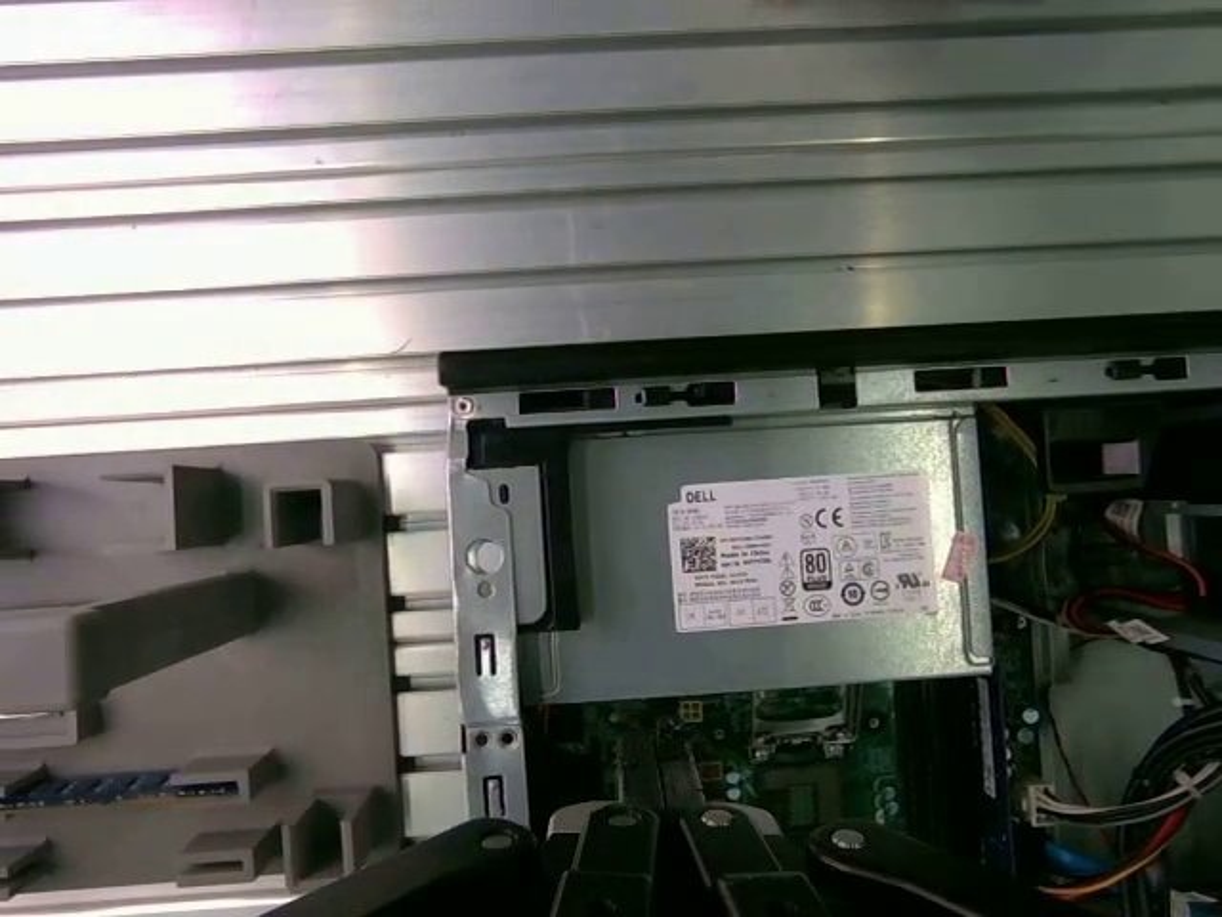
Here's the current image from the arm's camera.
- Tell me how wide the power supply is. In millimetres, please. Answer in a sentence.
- The real-world width of the power supply is close to 78 mm.
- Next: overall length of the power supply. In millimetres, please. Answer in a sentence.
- At full length, the power supply measures close to 112 mm.
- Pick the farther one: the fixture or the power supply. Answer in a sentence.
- Depth comparison of the fixture and the power supply: the farther is the fixture.
